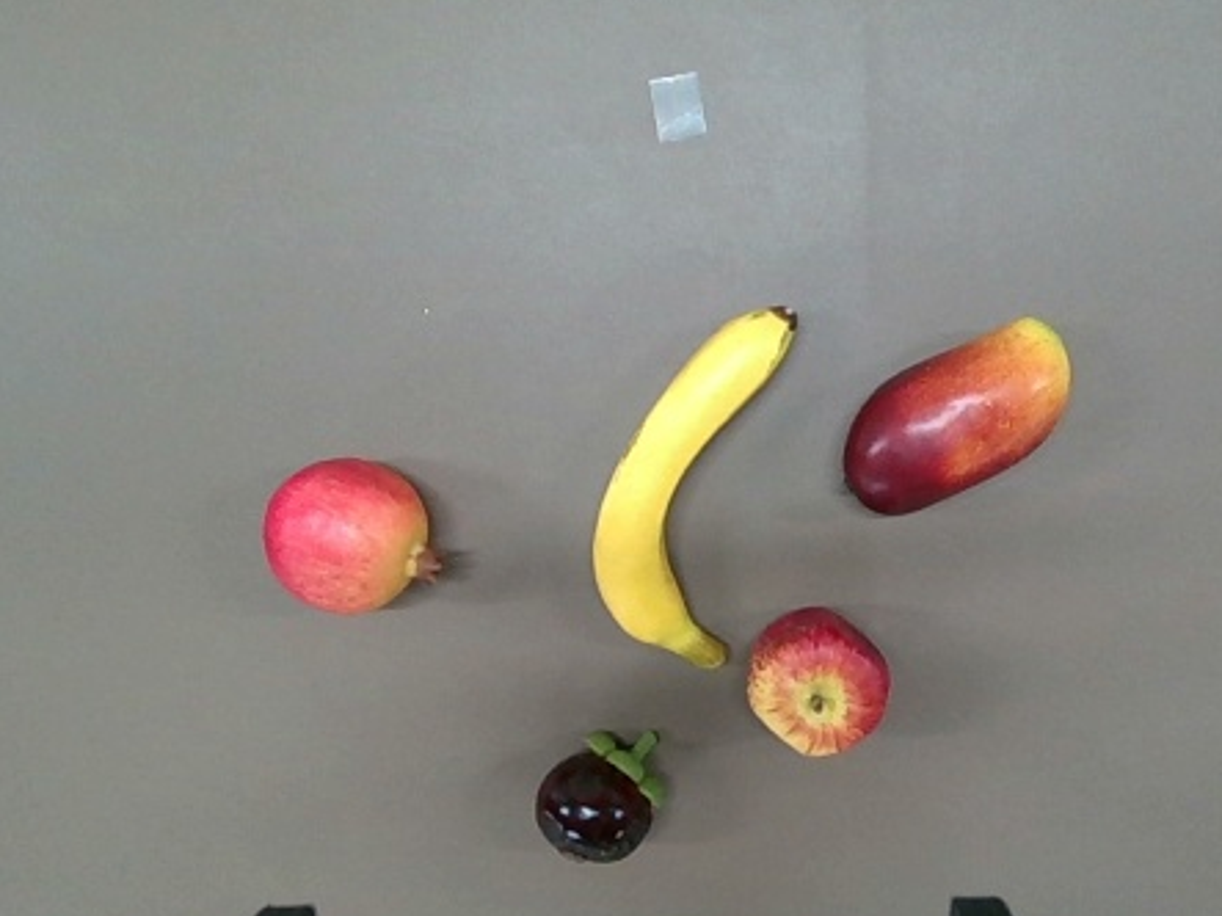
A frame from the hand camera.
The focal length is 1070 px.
### What's the minimum gripper opening that fits around the smooth pinkish-red round fruit at (351, 533), in meters? Digits only.
0.077

### What's the minimum gripper opening that fits around the apple at (815, 682), in meters? Digits only.
0.071

### What's the minimum gripper opening that fits around the red-and-yellow mango-like fruit at (961, 415), in meters? Digits only.
0.064

### How far away from the viewer does the banana at (657, 498) sit, in meters? Digits only.
0.528

### Give an estimate of the overall length of the red-and-yellow mango-like fruit at (961, 415). [meters] Digits only.
0.119

### i need the depth for the dark purple mangosteen at (597, 801)
[meters] Digits only.
0.548

